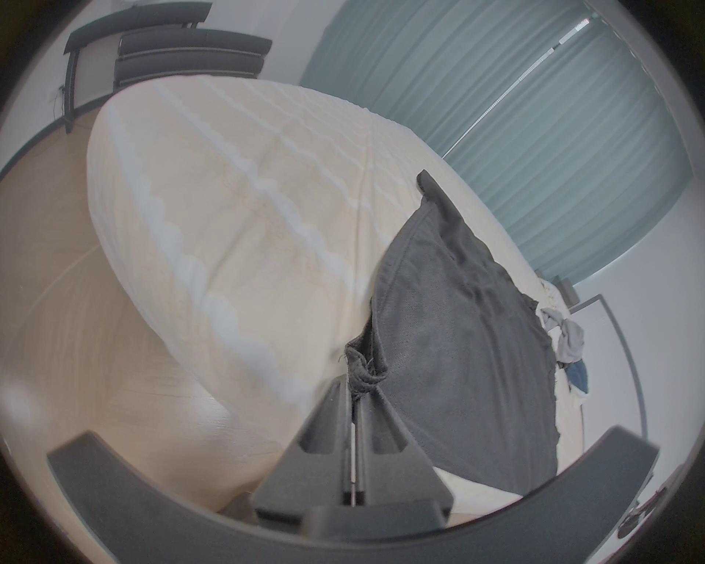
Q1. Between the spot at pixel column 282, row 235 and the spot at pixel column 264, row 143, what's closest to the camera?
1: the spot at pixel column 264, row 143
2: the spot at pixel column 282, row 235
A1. 2

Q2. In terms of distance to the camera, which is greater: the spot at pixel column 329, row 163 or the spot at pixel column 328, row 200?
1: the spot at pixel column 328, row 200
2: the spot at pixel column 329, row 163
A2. 2

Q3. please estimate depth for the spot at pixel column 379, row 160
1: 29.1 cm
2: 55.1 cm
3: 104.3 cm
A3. 1

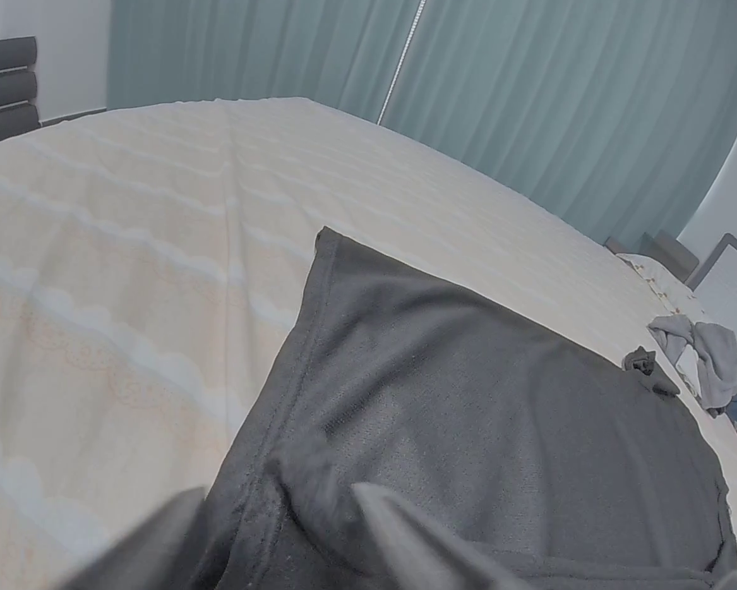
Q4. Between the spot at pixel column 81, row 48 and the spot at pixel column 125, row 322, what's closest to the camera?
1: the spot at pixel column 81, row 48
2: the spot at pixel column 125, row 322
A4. 2

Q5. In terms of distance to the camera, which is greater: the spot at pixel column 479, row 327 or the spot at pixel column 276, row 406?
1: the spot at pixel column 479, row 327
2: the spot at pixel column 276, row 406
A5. 1

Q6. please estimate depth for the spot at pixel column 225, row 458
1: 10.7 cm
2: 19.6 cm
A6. 1

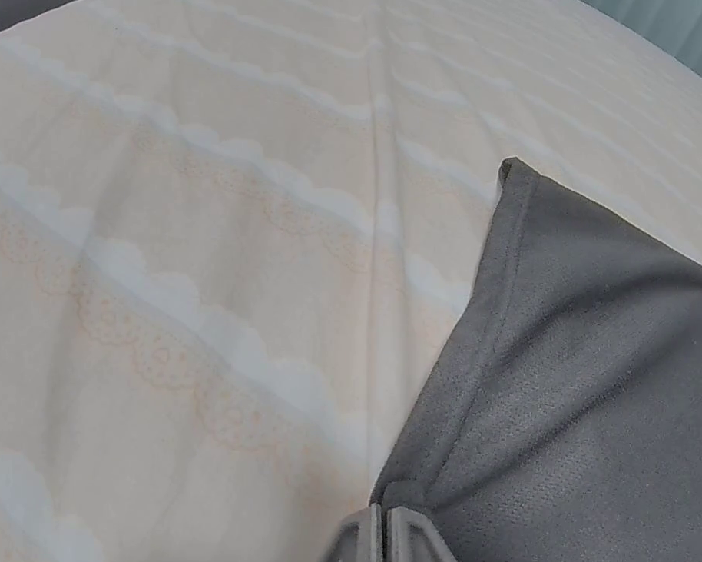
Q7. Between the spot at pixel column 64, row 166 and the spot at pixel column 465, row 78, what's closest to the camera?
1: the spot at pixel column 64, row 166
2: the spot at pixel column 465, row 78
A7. 1

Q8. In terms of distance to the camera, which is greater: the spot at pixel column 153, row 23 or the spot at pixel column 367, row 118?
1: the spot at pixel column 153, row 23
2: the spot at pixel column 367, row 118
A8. 1

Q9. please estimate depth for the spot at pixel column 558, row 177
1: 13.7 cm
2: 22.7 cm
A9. 2

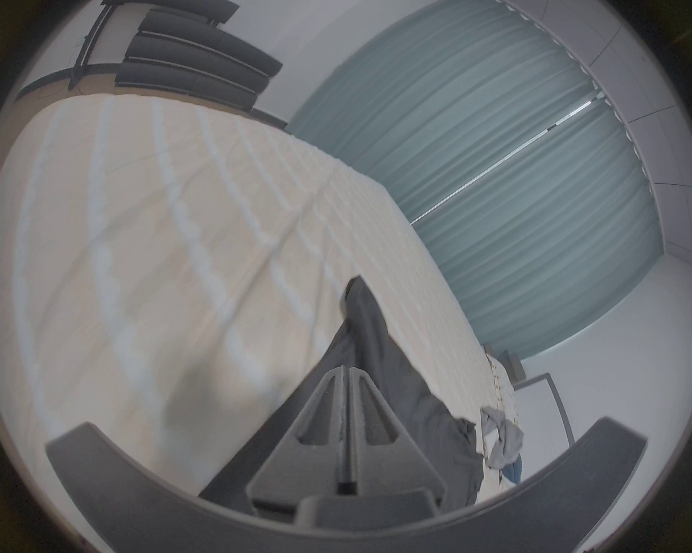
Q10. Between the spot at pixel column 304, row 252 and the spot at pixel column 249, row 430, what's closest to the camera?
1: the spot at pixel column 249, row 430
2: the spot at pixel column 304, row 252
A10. 1

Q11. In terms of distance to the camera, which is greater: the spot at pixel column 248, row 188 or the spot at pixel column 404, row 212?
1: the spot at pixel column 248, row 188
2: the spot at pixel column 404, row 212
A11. 2

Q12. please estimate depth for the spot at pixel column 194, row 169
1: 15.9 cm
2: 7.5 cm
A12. 1

